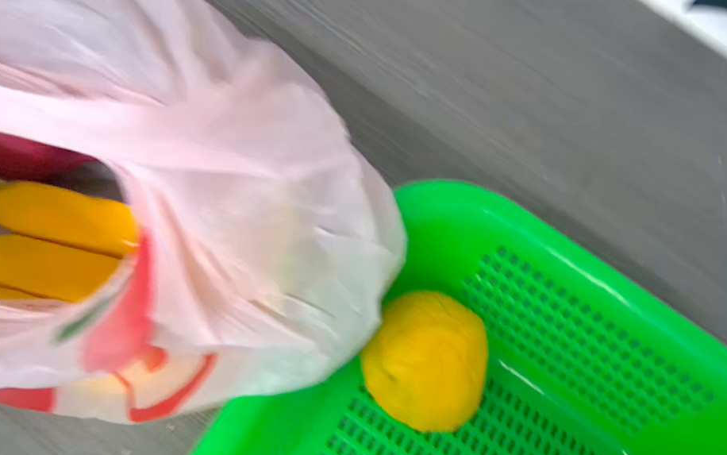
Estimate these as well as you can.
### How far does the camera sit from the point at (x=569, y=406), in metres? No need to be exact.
0.34 metres

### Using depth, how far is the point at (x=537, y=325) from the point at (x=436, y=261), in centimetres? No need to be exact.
7 centimetres

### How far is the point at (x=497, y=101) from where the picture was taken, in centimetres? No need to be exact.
42 centimetres

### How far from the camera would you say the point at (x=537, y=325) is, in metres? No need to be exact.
0.31 metres

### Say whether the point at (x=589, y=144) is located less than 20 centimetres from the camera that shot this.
no

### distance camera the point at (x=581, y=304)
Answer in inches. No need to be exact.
11 inches

